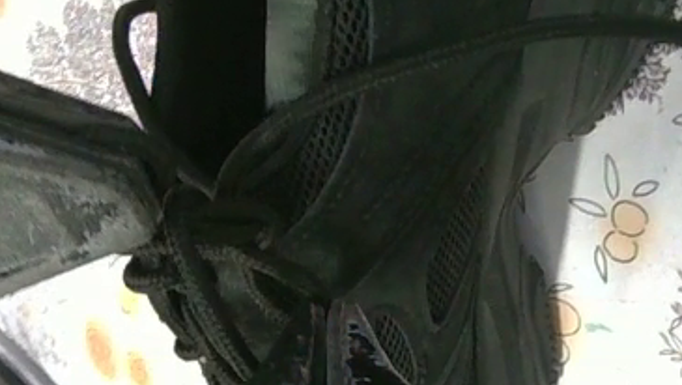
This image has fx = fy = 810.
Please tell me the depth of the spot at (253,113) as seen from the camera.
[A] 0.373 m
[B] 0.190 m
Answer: B
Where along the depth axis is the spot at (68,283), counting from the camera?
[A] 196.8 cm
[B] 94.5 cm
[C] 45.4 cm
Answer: C
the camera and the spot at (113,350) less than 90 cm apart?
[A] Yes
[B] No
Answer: A
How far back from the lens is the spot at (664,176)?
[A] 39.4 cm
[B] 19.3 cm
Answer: B
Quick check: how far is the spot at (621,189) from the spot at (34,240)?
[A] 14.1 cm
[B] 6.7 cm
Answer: A
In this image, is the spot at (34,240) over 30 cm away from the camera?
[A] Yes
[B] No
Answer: B
